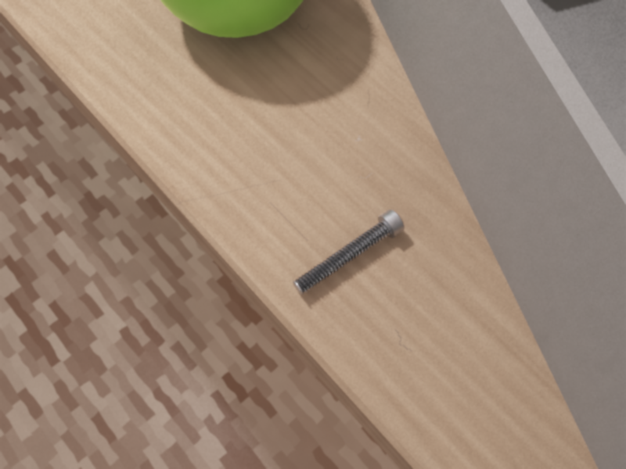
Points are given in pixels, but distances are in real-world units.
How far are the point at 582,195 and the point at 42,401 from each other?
90.6 cm

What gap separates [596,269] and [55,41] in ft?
0.745

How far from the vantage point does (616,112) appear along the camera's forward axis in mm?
224

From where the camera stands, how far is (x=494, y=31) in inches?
6.28

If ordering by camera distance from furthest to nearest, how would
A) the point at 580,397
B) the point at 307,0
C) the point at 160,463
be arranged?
the point at 160,463 > the point at 307,0 > the point at 580,397

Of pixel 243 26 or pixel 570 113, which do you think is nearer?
pixel 570 113

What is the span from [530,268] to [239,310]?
0.773m

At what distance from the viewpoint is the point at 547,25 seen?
0.242 m

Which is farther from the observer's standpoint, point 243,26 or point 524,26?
point 243,26

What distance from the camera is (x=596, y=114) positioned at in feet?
0.449

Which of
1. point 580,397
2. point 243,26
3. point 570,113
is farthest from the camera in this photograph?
point 243,26

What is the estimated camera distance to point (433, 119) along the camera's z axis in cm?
22.1

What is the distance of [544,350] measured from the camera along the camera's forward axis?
186 mm

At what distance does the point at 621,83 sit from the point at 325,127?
0.395 ft

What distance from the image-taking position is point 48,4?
0.253 meters

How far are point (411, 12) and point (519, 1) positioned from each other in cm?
6.7

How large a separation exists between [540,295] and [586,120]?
0.062 meters

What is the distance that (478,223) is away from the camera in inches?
8.18

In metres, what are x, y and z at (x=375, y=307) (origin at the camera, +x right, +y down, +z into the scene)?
(0.021, 0.025, 0.195)

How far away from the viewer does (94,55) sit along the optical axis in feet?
0.792

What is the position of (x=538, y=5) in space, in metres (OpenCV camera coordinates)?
(0.098, -0.099, 0.247)

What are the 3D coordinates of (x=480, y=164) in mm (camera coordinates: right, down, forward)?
(56, -24, 192)

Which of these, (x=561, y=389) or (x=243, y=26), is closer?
(x=561, y=389)
